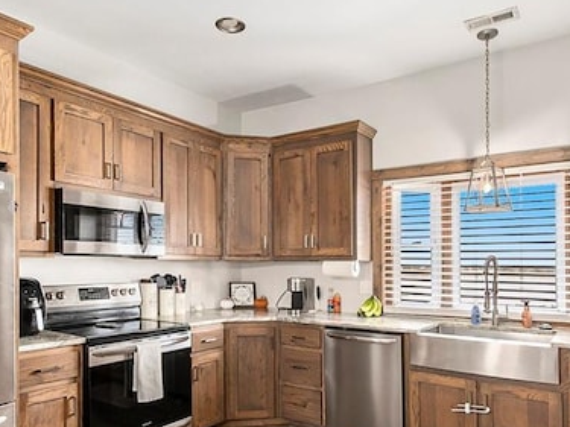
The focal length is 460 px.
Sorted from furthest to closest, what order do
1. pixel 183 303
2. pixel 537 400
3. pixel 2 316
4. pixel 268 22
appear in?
pixel 183 303 → pixel 268 22 → pixel 537 400 → pixel 2 316

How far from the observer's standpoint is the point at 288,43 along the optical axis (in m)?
3.36

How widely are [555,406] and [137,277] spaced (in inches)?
120

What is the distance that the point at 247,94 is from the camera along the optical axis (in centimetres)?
437

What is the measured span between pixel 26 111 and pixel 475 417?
3.33 m

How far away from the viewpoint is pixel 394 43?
3340 mm

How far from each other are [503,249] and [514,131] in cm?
87

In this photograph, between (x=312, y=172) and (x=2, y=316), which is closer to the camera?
(x=2, y=316)

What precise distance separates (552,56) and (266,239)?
8.41 ft

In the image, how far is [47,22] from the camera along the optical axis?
10.3ft

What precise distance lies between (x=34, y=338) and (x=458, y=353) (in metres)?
2.57

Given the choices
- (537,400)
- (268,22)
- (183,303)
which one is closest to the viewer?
(537,400)

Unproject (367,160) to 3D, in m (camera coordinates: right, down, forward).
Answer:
(0.70, -0.44, 3.92)

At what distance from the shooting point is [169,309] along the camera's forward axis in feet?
12.1

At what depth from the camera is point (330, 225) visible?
150 inches

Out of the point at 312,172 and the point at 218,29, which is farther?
the point at 312,172

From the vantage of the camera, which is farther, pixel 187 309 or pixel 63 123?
pixel 187 309

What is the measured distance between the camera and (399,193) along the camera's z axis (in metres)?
3.94

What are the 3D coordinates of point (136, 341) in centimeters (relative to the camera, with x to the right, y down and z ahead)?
(-93, 80, 282)

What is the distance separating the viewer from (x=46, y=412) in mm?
2428

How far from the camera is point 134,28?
3.18 meters

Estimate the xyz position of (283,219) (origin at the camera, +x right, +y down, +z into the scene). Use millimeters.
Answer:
(-9, 66, 4084)

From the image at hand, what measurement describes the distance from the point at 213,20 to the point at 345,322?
2264 millimetres
